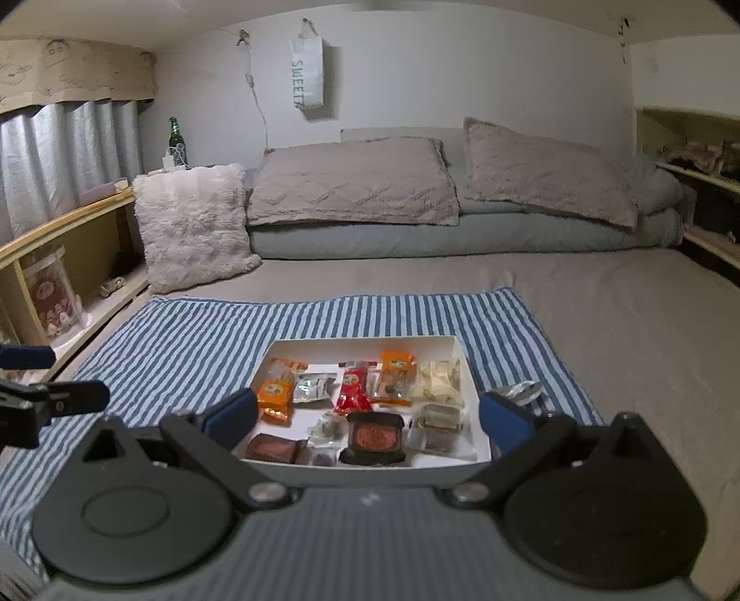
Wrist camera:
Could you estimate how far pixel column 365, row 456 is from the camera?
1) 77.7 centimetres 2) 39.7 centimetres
2)

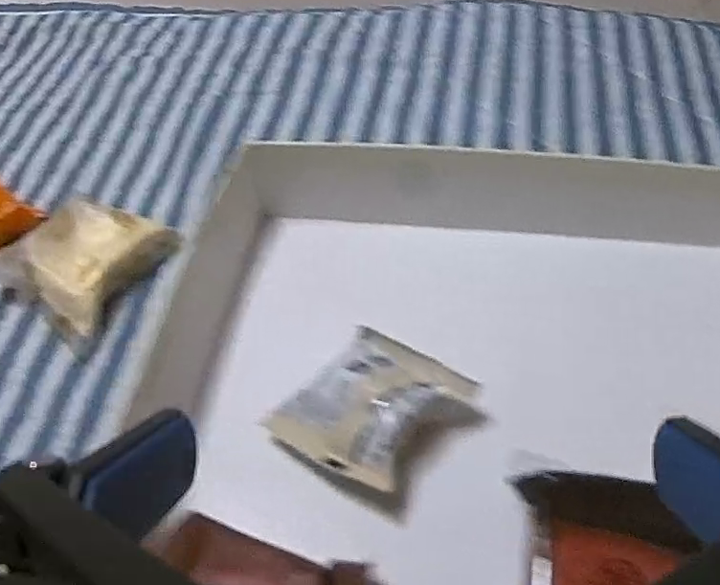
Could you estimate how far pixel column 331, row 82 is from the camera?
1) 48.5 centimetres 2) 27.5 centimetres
1)

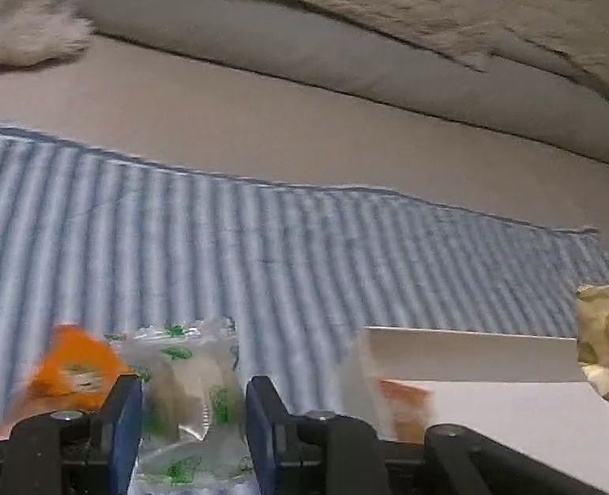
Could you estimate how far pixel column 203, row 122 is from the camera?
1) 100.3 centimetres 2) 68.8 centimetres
2)

